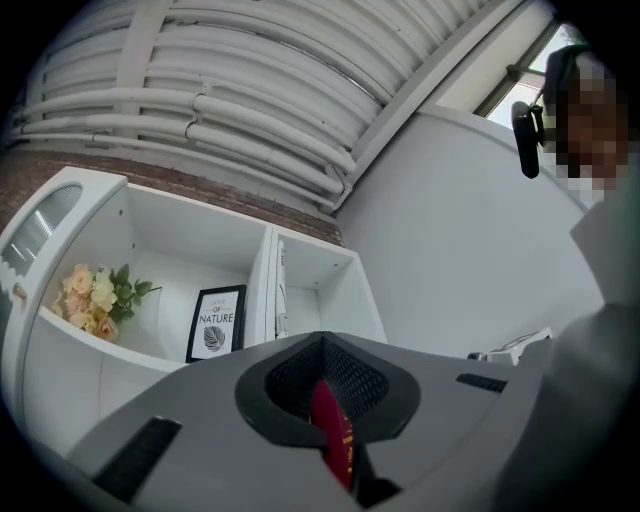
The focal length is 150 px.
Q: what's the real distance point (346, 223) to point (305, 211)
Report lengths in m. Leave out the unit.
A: 0.331
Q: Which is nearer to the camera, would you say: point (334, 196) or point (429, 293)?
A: point (429, 293)
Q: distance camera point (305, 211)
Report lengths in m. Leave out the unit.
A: 1.100
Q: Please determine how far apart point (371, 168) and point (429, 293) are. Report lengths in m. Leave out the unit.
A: 0.970
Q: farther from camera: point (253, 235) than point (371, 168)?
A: No.
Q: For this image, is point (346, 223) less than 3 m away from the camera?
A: Yes.
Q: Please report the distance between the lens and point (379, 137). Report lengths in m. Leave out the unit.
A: 0.834
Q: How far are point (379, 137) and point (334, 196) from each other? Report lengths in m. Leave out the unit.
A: 0.527
